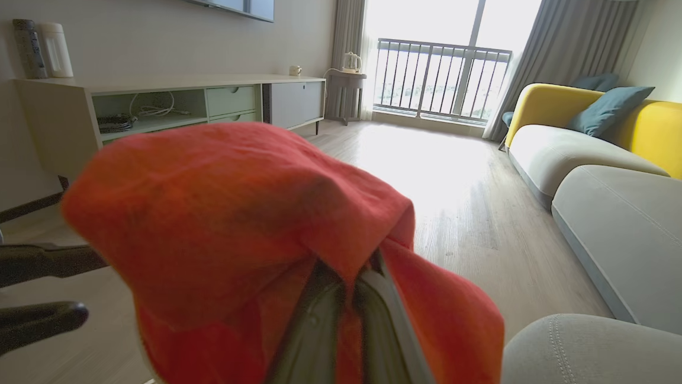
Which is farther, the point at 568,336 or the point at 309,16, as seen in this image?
the point at 309,16

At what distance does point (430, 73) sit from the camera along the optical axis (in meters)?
3.638

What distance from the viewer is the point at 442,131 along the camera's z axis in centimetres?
355.2

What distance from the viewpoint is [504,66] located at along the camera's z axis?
11.030 feet

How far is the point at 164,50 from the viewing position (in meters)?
1.605

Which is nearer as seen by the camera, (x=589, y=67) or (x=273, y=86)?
(x=273, y=86)

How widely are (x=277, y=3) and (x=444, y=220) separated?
2208mm

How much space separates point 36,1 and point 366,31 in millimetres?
2889

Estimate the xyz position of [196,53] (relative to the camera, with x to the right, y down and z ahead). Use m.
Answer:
(-0.900, -0.864, 1.801)

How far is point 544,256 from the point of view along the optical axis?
1205 millimetres

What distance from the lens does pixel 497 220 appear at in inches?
57.90

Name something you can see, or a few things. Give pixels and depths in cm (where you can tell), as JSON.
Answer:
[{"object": "cloth", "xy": [236, 208]}, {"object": "low cabinet", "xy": [147, 108], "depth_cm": 141.4}]

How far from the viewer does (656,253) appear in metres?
0.739

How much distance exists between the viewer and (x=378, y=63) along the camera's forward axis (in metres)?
3.727

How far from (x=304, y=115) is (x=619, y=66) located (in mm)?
3157

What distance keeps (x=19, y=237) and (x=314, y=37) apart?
2.823 meters

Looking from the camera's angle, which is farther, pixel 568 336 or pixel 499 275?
pixel 499 275

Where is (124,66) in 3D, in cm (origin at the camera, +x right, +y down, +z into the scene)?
(-107.8, -62.2, 143.2)
